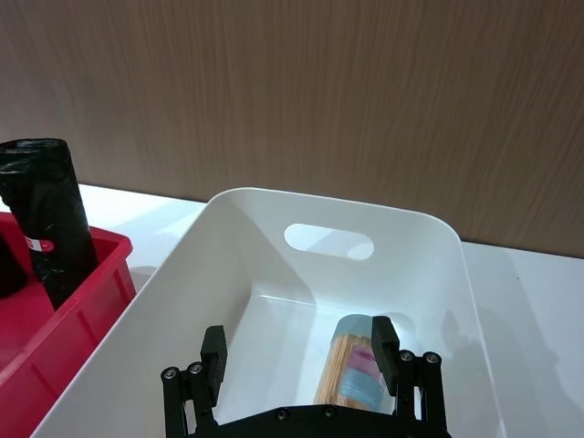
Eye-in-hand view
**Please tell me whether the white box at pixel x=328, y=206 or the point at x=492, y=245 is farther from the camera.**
It would be the point at x=492, y=245.

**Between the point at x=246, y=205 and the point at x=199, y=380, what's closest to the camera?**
Looks like the point at x=199, y=380.

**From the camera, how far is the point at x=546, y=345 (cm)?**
Close to 33.0 centimeters.

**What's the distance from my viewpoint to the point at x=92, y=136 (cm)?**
That's 46.9 centimeters.

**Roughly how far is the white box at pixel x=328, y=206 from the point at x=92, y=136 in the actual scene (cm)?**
Approximately 35.2 centimeters.

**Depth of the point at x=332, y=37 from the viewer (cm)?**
It's about 33.7 centimeters away.

